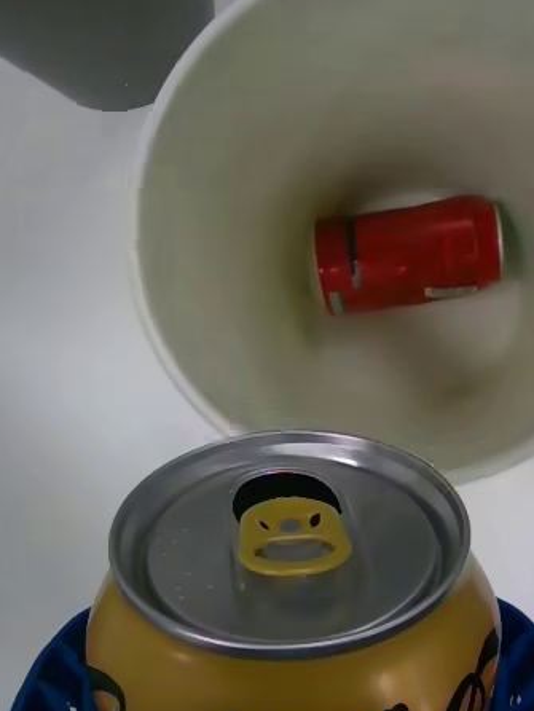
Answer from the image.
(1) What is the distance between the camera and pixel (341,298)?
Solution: 41.5 centimetres from the camera.
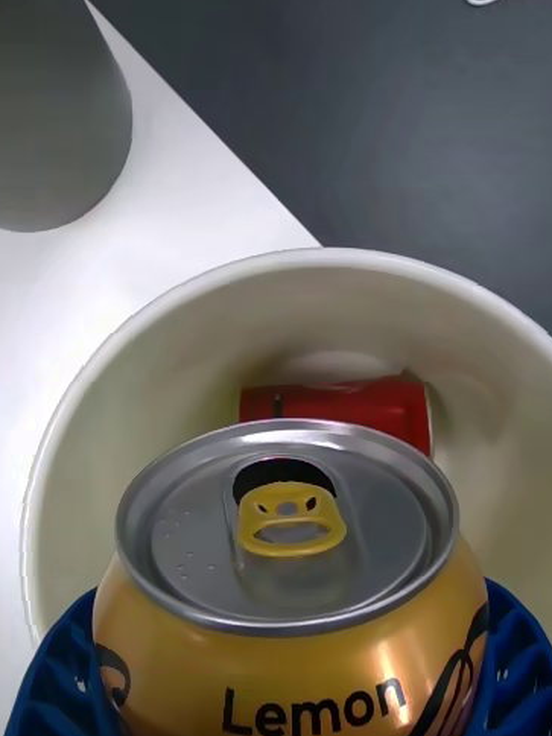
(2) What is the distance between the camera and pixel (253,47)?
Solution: 113.6 centimetres from the camera.
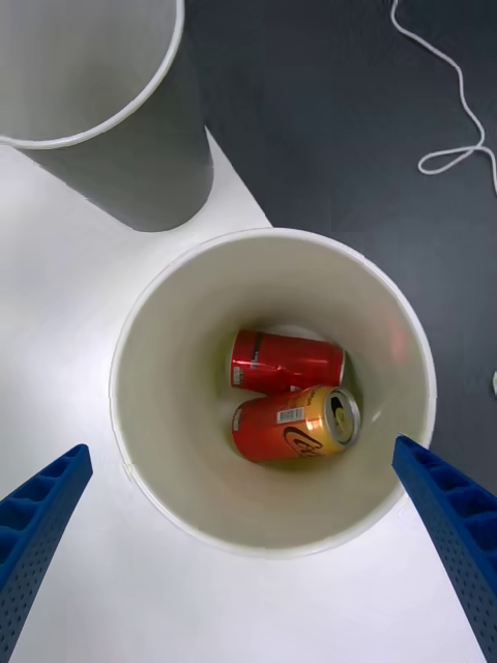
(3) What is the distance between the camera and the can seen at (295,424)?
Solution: 36.3 centimetres from the camera.
